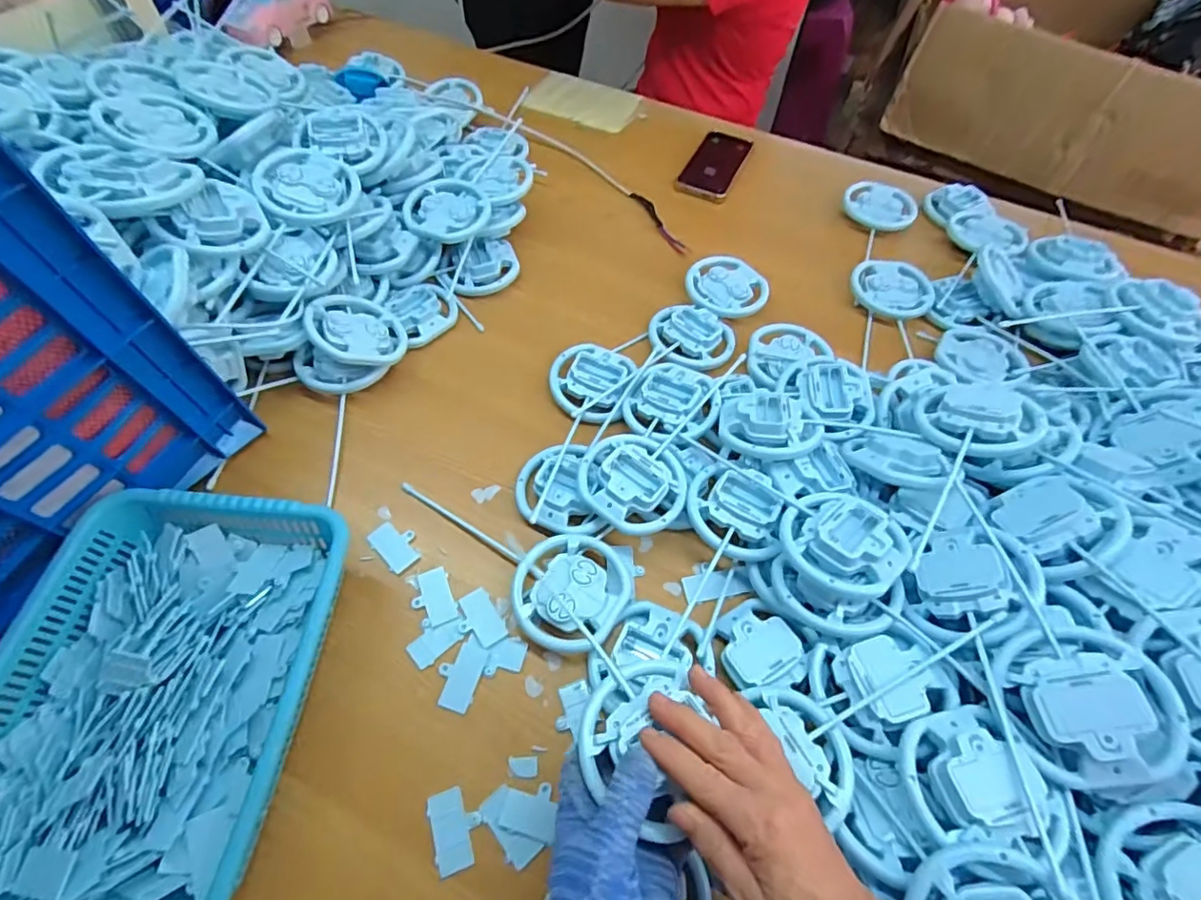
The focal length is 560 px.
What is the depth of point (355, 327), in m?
0.603
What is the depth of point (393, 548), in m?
0.529
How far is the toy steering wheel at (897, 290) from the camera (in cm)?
74.0
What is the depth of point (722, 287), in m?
0.710
